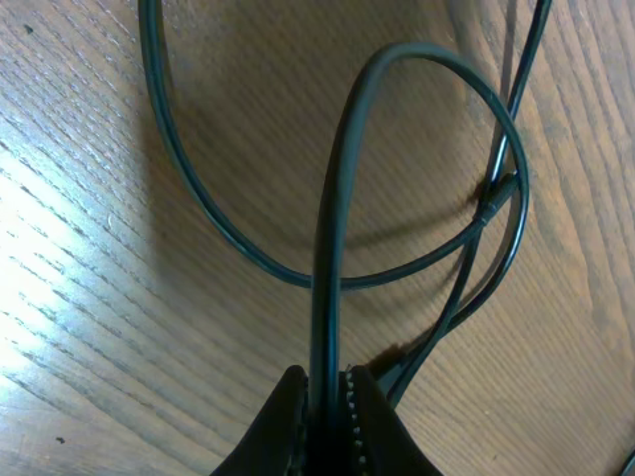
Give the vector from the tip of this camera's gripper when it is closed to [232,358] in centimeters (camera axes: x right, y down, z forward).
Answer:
(-3.4, 1.2, 6.9)

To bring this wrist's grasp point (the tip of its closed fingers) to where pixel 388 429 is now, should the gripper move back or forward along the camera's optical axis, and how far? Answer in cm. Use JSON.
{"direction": "back", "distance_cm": 3.0}

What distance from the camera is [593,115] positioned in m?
0.200

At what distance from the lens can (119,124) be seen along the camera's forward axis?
0.417 ft

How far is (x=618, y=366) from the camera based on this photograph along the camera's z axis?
10.95 inches

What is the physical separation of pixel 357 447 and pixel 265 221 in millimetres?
98

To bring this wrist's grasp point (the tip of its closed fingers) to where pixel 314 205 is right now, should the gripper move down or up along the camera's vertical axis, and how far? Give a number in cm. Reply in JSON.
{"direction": "up", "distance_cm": 4.6}

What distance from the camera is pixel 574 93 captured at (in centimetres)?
19.2

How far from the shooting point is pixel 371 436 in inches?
2.50

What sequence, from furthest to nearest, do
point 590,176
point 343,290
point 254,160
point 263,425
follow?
1. point 590,176
2. point 343,290
3. point 254,160
4. point 263,425

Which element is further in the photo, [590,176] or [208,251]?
[590,176]

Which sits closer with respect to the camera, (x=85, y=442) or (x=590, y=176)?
(x=85, y=442)

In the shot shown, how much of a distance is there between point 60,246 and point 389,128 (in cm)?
11.7

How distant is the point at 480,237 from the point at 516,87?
0.216 feet

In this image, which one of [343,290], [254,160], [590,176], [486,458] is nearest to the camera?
[254,160]

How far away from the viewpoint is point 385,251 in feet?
0.581

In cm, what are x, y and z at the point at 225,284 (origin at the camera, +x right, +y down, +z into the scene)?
(-3.3, 1.7, 15.5)

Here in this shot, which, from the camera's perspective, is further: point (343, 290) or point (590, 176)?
point (590, 176)

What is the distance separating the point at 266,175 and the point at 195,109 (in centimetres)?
3.1

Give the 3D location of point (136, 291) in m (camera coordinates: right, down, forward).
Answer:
(-0.060, 0.018, 0.143)

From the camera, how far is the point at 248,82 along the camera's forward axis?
137mm

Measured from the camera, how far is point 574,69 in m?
0.188

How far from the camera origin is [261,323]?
16.5 cm

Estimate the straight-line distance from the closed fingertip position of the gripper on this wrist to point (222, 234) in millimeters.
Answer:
72

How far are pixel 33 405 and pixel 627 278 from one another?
302 mm

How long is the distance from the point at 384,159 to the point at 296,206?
0.127 feet

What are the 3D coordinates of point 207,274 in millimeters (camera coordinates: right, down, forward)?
(-38, 13, 151)
